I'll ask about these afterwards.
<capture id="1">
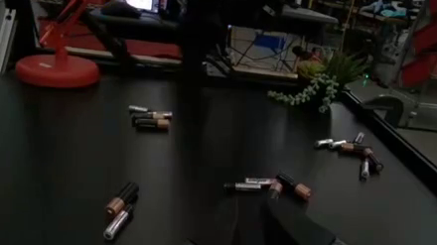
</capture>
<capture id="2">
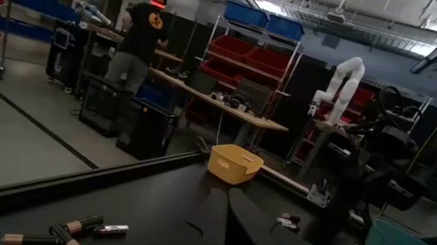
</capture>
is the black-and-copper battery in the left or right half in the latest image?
left

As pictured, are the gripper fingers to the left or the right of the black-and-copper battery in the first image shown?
left

